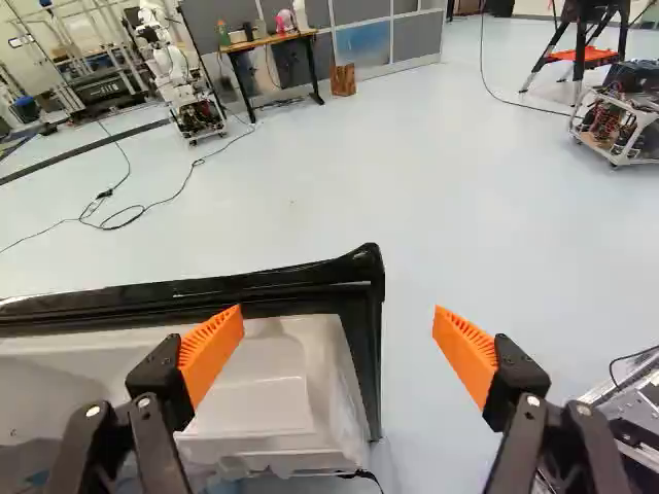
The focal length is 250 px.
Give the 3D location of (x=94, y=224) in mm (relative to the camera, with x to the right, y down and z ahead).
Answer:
(-1867, -246, 1830)

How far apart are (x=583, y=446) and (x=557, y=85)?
3.943 metres

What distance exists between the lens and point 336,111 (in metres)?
2.841

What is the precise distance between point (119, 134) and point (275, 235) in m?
3.649

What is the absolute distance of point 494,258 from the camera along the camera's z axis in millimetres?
1170

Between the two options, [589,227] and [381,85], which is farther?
[381,85]

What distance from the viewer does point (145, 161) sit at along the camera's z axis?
8.453 ft

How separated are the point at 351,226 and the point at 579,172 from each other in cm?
152.8

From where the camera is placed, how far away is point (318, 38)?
3.040 m

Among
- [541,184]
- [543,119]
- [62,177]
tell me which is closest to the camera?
[541,184]

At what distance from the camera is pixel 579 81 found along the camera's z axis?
7.129ft

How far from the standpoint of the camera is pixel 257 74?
3.012 m

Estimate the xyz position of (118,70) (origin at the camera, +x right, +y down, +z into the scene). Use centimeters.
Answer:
(-383.3, -324.2, 410.6)

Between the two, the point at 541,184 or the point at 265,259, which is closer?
the point at 265,259

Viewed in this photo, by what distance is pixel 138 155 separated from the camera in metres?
2.708

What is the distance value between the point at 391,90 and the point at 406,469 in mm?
3712

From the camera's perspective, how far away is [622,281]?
1012 millimetres

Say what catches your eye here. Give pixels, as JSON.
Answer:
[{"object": "white door liner", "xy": [269, 387]}]
